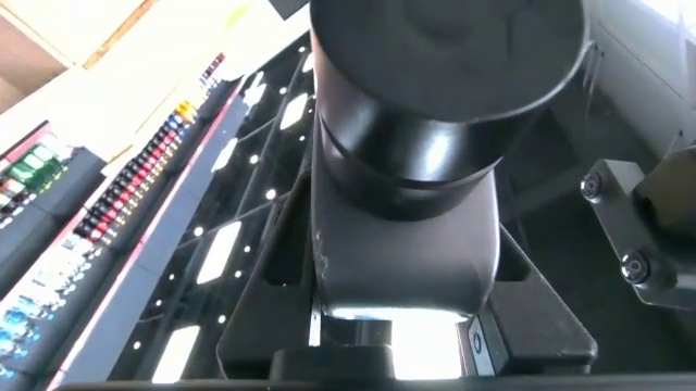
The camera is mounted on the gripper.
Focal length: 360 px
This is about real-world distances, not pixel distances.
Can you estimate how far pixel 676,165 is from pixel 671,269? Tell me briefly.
About 6.4 centimetres apart.
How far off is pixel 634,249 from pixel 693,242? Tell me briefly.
About 2.7 centimetres apart.
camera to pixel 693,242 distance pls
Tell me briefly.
Around 20.4 centimetres.
